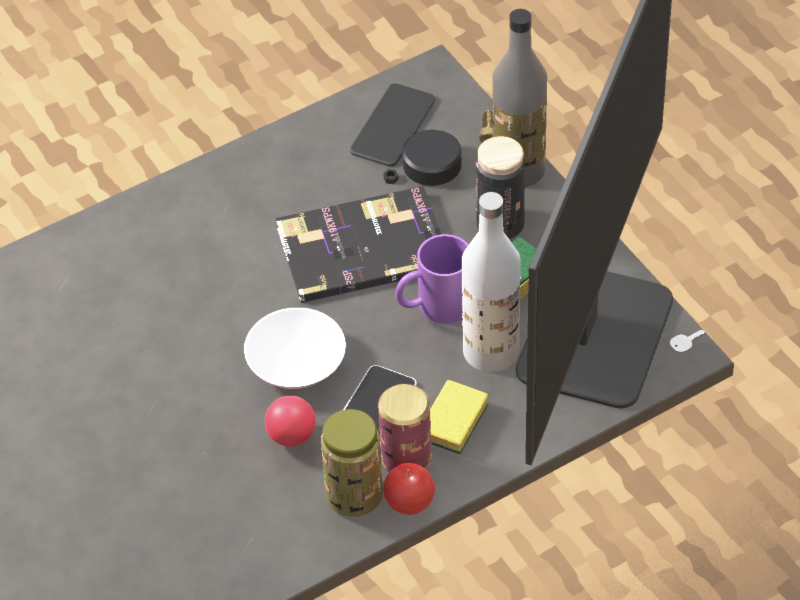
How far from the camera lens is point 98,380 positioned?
133.36 inches

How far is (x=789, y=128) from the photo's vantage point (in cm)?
478.6

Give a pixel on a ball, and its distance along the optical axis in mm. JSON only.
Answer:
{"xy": [290, 421], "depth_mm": 3259}

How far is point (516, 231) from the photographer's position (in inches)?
138.43

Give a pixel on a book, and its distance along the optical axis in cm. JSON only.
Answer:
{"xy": [356, 243], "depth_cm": 350.9}

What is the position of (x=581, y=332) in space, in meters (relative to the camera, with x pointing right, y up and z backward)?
(0.236, -0.042, -3.267)

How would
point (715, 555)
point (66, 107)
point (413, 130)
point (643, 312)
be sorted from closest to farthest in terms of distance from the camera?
1. point (643, 312)
2. point (413, 130)
3. point (715, 555)
4. point (66, 107)

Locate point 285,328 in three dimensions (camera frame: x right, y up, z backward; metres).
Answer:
(-0.156, -0.039, -3.418)

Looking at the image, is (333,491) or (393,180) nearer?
(333,491)

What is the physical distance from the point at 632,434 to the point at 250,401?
1151 millimetres

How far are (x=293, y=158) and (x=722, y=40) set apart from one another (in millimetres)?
1554

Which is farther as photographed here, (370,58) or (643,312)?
(370,58)

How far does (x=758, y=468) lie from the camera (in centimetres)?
428.1

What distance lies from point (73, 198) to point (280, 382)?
1.462 m

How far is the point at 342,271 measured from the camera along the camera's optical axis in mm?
3477

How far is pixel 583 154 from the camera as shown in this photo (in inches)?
117.08

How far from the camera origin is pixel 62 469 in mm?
3294

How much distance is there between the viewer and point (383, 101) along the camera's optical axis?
3.695 metres

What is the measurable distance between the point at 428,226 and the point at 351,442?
0.494m
